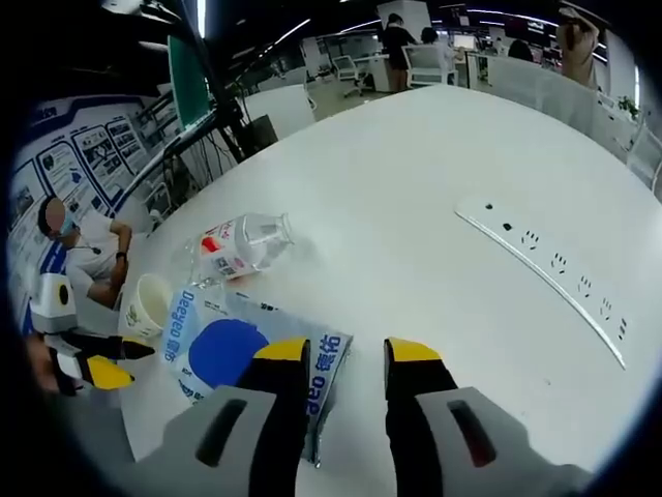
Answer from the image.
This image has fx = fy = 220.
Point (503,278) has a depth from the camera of 15.1 centimeters.
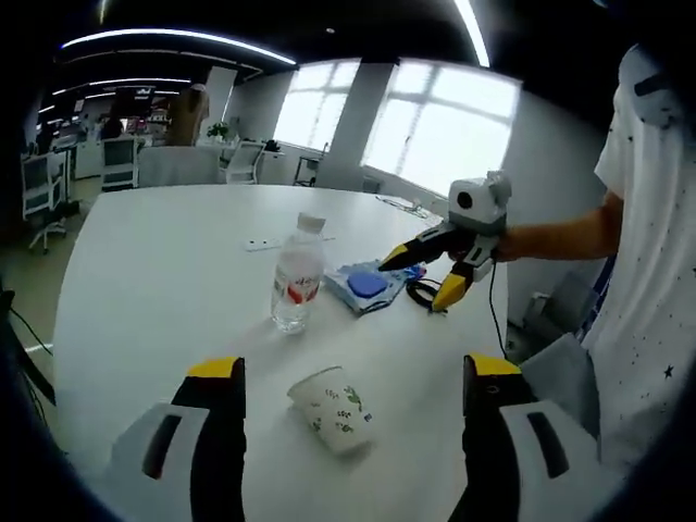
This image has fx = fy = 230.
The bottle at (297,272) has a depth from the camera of 26.6 centimeters.
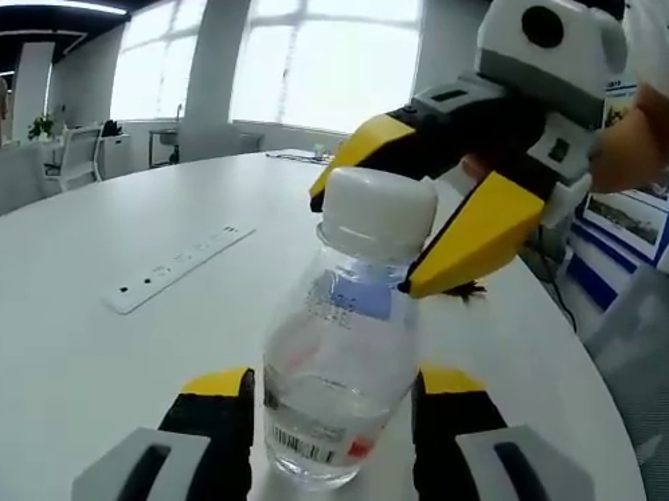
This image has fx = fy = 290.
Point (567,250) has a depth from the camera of 148.8 centimeters.
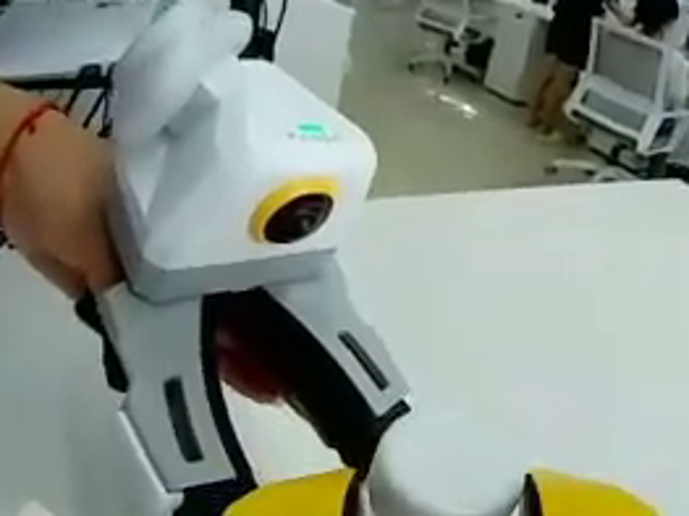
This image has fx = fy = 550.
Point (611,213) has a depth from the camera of 66.5 centimeters.
